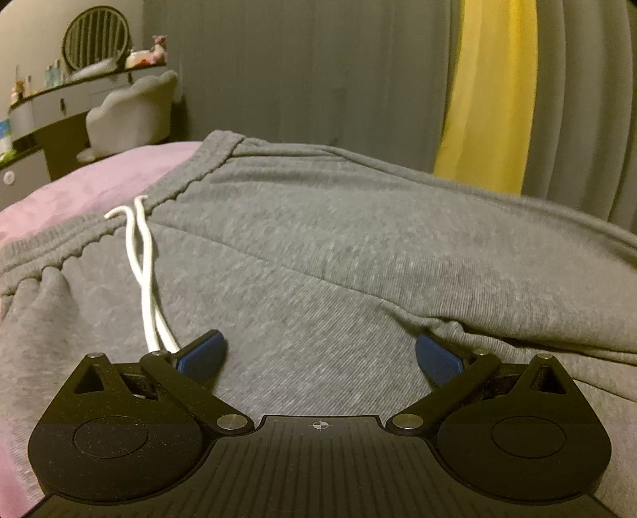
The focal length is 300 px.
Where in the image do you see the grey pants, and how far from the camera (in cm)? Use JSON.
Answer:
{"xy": [339, 255], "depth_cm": 16.6}

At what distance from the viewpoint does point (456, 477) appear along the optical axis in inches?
1.64

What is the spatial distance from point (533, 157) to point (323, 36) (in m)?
0.92

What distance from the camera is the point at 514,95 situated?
706 mm

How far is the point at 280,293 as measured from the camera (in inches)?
6.09

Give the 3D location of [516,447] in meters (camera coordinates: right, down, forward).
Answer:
(0.042, 0.039, 0.044)

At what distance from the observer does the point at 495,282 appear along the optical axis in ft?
0.44

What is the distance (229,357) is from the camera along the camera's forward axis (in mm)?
126

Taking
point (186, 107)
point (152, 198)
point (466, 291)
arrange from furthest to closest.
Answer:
1. point (186, 107)
2. point (152, 198)
3. point (466, 291)

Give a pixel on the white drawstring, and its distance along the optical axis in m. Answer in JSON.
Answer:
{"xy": [143, 271], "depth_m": 0.155}

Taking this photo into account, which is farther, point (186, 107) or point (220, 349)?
point (186, 107)

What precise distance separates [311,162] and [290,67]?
41.49 inches

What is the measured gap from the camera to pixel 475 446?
0.159ft

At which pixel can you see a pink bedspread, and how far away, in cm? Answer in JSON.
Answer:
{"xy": [92, 179], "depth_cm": 32.8}

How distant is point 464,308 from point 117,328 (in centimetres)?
18.2

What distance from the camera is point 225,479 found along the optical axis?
0.141 feet

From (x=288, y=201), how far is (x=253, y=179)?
0.221ft

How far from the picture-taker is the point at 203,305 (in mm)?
148

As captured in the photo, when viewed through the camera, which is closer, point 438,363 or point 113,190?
point 438,363

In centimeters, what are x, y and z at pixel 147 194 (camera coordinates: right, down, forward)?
(-16.5, -6.7, 24.6)
